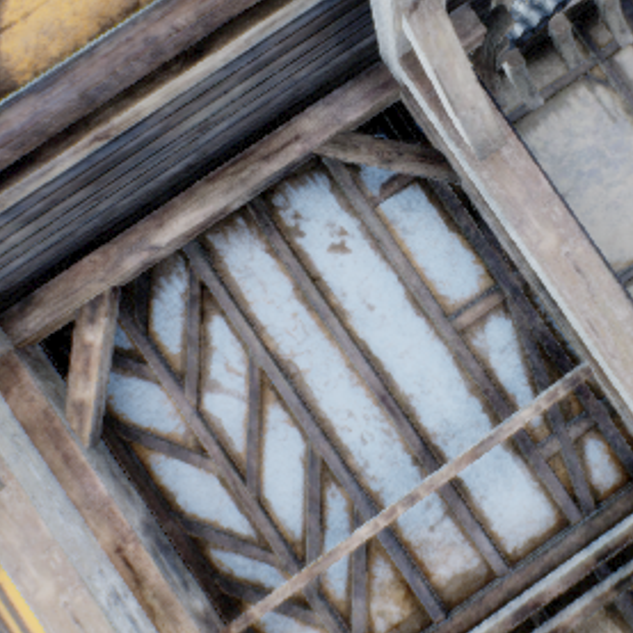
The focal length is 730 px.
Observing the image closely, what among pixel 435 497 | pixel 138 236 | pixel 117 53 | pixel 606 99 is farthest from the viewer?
pixel 606 99

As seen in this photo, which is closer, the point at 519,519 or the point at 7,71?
the point at 7,71

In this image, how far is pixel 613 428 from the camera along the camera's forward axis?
4.19 m

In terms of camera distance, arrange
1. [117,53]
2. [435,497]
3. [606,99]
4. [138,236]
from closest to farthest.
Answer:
[117,53]
[138,236]
[435,497]
[606,99]

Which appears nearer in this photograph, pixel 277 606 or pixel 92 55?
pixel 92 55

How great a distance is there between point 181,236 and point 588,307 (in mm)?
2188

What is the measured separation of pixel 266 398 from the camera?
4.50m

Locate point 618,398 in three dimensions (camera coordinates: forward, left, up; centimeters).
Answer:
(384, -164, -44)

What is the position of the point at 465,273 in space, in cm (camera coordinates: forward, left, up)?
(427, -89, 26)

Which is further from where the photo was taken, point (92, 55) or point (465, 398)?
point (465, 398)

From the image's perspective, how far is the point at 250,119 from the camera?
12.0ft

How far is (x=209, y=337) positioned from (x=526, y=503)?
2107mm

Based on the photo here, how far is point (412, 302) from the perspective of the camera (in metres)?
4.33

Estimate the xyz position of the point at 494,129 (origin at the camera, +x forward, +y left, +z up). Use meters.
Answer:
(3.15, -0.81, 0.85)

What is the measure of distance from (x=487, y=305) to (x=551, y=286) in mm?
948

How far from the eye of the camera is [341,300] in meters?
4.39

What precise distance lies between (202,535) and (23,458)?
1210 millimetres

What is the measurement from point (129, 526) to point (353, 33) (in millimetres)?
2819

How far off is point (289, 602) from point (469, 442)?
137 centimetres

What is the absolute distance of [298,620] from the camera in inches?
180

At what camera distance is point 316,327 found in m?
4.42

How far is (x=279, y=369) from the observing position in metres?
4.45

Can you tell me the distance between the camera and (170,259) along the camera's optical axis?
14.8 feet
